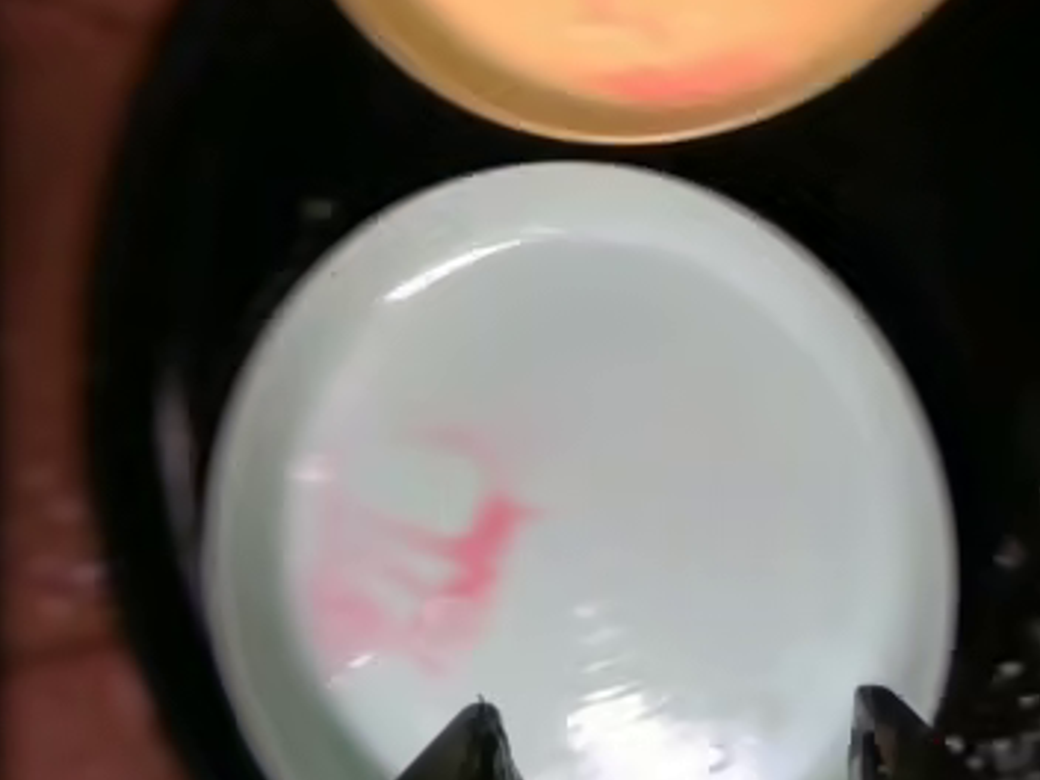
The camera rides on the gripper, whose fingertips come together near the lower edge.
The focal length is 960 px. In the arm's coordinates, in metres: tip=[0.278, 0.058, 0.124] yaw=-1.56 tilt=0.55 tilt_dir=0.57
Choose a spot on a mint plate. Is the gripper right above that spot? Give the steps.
Mint plate: pixel (577, 518)
Where the gripper would land: (829, 592)
Error right in the image ≈ -0.062 m
Error up in the image ≈ 0.015 m
Image right, in the arm's axes = (cos(yaw), sin(yaw)) = (cos(-1.56), sin(-1.56)) = (0.011, -1.000)
Image up, in the arm's axes = (-sin(yaw), cos(yaw)) = (1.000, 0.011)
Move = error right × image right + error up × image up = -0.062 × (0.011, -1.000) + 0.015 × (1.000, 0.011) = (0.014, 0.062) m
Goal = tip + move = (0.278, 0.058) + (0.014, 0.062) = (0.292, 0.120) m
Distance to move = √(0.014² + 0.062²) = 0.064 m
Lined up (within 0.02 m)? 0.064 ≥ 0.02, so no
